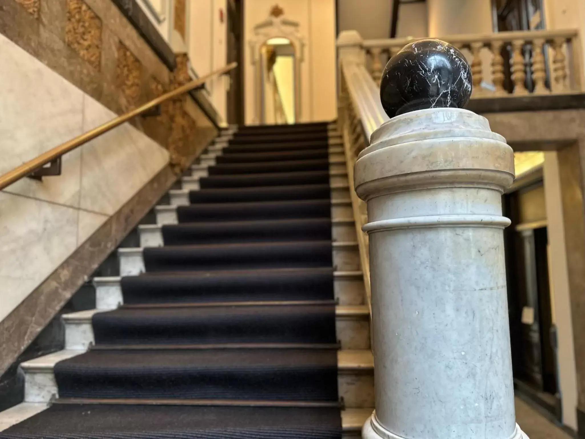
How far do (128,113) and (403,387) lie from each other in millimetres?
2125

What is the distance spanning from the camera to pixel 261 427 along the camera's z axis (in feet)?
4.26

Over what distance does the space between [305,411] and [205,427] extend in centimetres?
35

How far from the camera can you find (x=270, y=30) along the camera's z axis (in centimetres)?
762

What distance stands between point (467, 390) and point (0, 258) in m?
1.69

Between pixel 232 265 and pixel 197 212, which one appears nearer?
pixel 232 265

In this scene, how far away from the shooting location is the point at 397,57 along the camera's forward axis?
3.02 ft

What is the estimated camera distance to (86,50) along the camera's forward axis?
87.7 inches

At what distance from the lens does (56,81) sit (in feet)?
6.37

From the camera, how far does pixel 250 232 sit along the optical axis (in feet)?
8.46

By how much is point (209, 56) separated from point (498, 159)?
4.78 metres

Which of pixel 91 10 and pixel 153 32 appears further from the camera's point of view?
pixel 153 32

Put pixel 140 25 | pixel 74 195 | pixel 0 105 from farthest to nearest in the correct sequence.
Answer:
pixel 140 25 → pixel 74 195 → pixel 0 105

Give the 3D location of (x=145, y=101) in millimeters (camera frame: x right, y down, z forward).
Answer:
(-1064, -848, 2934)

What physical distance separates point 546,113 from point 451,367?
2.92 m

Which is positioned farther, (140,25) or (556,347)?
(556,347)

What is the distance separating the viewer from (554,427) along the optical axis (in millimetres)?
3510

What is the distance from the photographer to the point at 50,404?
1604 millimetres

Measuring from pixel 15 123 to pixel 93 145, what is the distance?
0.58m

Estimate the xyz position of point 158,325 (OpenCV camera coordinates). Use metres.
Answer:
(-0.61, 0.48, 1.86)

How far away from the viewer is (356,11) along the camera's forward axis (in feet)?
29.8

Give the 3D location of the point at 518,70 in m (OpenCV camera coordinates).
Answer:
(1.73, -1.14, 3.11)

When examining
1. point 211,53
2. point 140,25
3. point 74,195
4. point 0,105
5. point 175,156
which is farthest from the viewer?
point 211,53
